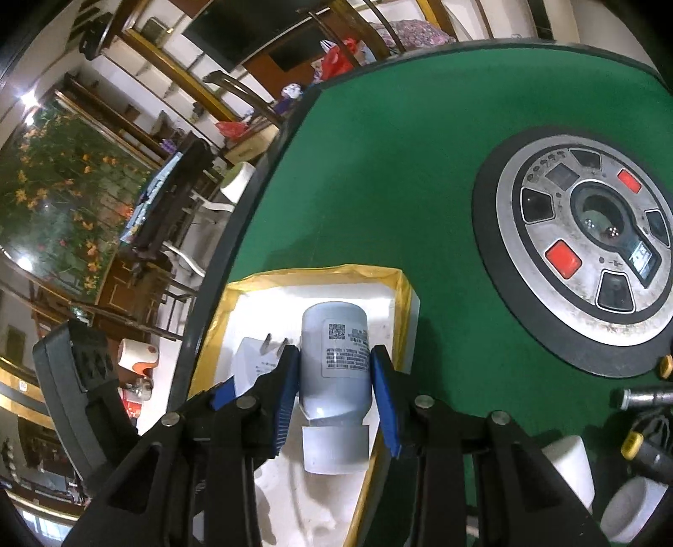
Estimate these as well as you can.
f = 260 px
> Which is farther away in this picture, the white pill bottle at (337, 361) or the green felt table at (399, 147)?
The green felt table
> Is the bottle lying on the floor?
No, it is held between the gripper's fingers.
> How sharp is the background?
Slightly soft but recognizable.
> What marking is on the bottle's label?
The label has a square QR-style code and lines of small printed text.
